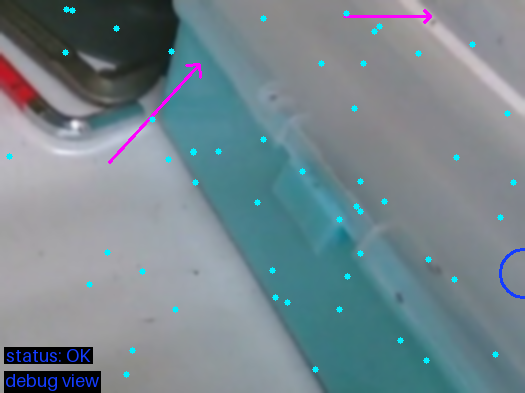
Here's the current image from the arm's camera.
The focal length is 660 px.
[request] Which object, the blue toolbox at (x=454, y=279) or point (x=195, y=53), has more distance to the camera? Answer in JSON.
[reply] {"estimate": "point (x=195, y=53)"}
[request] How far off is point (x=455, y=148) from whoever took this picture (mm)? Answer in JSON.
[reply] {"estimate_mm": 202}
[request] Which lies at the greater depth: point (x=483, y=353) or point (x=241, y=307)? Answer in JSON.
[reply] {"estimate": "point (x=241, y=307)"}
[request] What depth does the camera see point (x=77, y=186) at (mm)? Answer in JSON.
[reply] {"estimate_mm": 295}
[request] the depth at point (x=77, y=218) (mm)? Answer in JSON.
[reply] {"estimate_mm": 283}
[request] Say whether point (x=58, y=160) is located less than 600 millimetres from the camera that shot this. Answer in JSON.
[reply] {"estimate": true}
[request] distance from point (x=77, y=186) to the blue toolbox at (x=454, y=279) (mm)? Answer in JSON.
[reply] {"estimate_mm": 171}
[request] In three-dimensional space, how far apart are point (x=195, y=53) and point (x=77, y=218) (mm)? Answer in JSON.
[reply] {"estimate_mm": 89}
